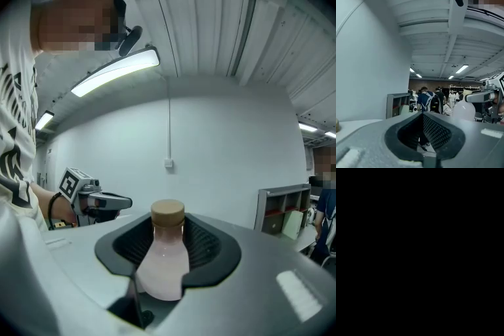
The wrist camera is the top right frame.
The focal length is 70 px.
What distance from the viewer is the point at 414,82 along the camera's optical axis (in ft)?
17.79

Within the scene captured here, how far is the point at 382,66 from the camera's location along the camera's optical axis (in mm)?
1021

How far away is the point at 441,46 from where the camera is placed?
1997 mm

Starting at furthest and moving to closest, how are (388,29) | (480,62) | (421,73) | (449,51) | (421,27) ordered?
(421,73) → (480,62) → (449,51) → (421,27) → (388,29)

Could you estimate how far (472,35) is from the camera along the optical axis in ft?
3.24

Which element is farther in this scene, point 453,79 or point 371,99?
point 453,79

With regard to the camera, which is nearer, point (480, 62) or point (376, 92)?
point (376, 92)

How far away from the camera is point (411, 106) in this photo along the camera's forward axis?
4202 mm

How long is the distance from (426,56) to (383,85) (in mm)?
2338

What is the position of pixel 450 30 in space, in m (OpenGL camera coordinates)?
(0.611, 1.077, -1.020)

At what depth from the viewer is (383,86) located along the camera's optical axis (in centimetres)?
109.1

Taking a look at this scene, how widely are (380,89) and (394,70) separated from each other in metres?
0.53

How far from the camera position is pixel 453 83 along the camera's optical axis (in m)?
5.14

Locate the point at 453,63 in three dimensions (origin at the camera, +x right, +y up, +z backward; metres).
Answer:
(1.689, 1.030, -3.043)

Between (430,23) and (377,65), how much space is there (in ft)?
4.65

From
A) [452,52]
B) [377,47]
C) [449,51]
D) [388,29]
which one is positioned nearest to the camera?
[377,47]

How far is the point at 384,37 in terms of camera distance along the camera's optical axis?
0.94 meters

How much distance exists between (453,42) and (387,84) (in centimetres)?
187.7

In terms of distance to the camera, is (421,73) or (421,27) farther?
(421,73)

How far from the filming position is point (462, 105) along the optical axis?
0.598 feet

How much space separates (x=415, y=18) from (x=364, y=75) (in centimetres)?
146.8

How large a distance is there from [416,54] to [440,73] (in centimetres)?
269.4

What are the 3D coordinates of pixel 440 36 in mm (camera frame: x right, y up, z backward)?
(576, 1314, -1542)
